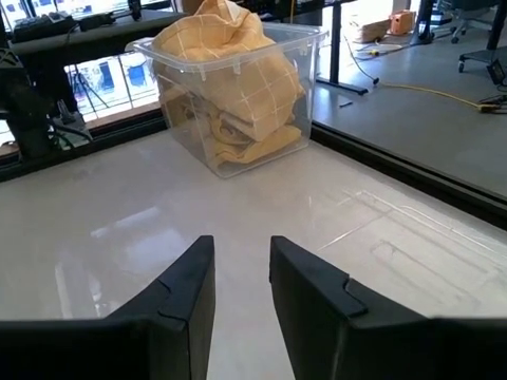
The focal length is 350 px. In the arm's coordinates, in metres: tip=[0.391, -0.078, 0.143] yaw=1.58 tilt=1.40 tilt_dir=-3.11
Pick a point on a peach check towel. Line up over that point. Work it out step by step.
Peach check towel: pixel (255, 95)
Where the gripper would land: below the image
Error right in the image ≈ 0.031 m
Error up in the image ≈ 0.317 m
Image right, in the arm's axes = (cos(yaw), sin(yaw)) = (cos(1.58), sin(1.58)) = (-0.009, 1.000)
Image up, in the arm's axes = (-sin(yaw), cos(yaw)) = (-1.000, -0.009)
Move = error right × image right + error up × image up = 0.031 × (-0.009, 1.000) + 0.317 × (-1.000, -0.009) = (-0.317, 0.028) m
Target = tip + move = (0.391, -0.078) + (-0.317, 0.028) = (0.074, -0.050) m
Length of the move = √((-0.317)² + 0.028²) = 0.318 m
Lined up to begin with (within 0.02 m)? 0.318 ≥ 0.02, so no
